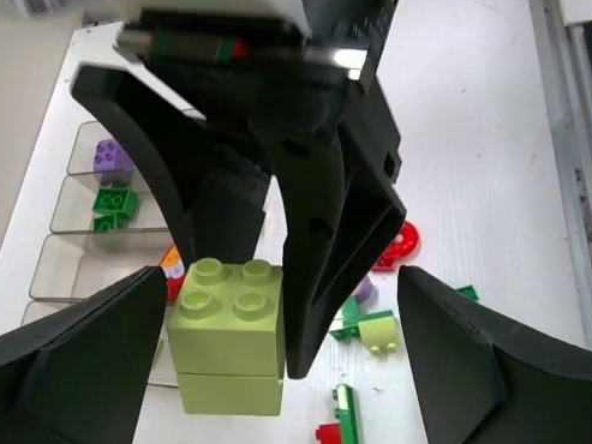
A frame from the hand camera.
Q: To get to the green brick at (225, 325) in this view, which way must the red lego at (329, 433) slide, left or right?
A: Left.
Q: Versus the green brick at (225, 325), is the red lego at (329, 433) closer or farther in camera depth?
A: Farther.
Q: Moving the green brick at (225, 325) toward the red lego at (329, 433): up or down, as seen in the picture?
A: Down.
